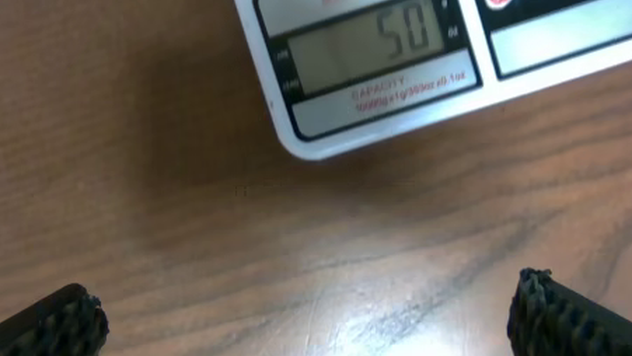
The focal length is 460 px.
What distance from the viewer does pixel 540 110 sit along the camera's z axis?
0.174 meters

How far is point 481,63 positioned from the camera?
0.158m

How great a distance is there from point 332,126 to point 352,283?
60 mm

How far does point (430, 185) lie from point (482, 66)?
47mm

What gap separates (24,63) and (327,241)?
136mm

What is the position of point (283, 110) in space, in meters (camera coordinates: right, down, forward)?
(-0.011, -0.024, 0.156)

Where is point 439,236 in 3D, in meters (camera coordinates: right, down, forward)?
(0.046, 0.022, 0.174)

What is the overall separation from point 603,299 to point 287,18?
15.6 centimetres

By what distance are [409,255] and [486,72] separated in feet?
0.237

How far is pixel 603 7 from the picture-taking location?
15.7 cm

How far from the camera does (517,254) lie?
0.573 ft

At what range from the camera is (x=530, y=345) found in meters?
0.092

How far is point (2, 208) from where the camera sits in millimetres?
172

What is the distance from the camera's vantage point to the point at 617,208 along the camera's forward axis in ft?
0.573

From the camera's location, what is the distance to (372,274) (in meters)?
0.174

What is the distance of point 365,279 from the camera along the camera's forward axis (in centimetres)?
17.4

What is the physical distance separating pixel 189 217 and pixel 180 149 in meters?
0.026

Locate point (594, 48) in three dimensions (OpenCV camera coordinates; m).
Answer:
(0.099, -0.046, 0.159)
